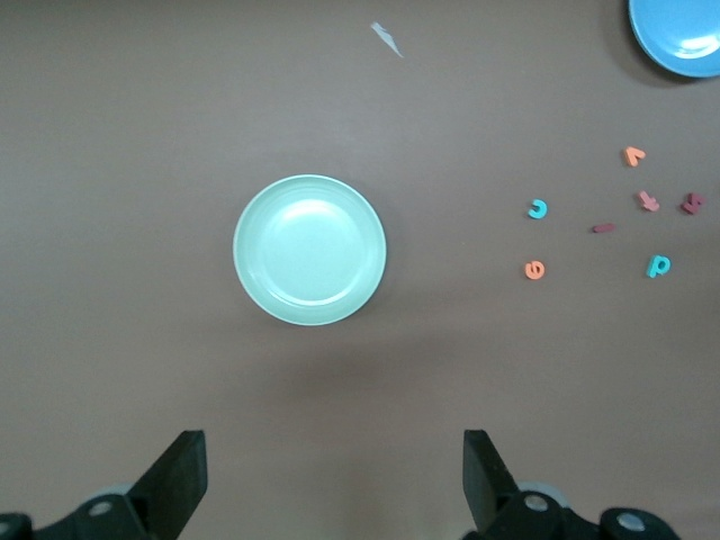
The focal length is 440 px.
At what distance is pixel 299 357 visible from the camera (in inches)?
24.23

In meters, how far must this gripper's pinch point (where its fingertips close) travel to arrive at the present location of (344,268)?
0.43

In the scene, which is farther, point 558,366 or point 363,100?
point 558,366

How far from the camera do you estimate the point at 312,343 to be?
24.14 inches

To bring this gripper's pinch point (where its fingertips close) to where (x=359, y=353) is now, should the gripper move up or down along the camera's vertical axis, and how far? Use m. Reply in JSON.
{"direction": "down", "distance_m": 0.049}

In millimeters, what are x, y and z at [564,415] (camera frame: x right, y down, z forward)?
(296, 208, 639)

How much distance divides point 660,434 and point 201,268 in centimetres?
71.3

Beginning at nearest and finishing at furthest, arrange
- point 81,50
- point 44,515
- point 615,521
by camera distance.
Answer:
1. point 615,521
2. point 81,50
3. point 44,515

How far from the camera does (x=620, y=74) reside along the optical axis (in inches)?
22.41

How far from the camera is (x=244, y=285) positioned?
1.875 ft

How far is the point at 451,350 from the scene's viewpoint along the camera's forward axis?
61.9 centimetres

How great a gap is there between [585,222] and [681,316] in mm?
203

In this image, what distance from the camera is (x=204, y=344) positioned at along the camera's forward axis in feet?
2.00

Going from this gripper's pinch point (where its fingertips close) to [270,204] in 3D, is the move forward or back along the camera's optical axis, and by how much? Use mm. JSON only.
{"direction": "forward", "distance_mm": 407}

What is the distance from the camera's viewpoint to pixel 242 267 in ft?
1.88

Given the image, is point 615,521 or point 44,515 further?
point 44,515

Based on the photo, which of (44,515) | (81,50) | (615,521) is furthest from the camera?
(44,515)

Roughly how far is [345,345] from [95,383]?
0.36m

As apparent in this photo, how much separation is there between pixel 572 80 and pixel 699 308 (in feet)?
1.22

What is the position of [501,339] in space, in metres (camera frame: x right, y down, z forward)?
(0.196, 0.091, 0.619)

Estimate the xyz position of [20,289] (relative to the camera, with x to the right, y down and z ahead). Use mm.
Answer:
(-469, 20, 591)

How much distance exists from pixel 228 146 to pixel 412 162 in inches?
9.55

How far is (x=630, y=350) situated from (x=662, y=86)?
1.195ft

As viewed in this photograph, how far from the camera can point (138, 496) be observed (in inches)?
4.48

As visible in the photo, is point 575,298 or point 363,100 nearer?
point 363,100

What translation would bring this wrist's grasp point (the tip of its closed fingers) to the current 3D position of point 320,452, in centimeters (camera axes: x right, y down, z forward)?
(-5.3, 19.9, 47.4)

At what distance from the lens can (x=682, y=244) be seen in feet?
1.99
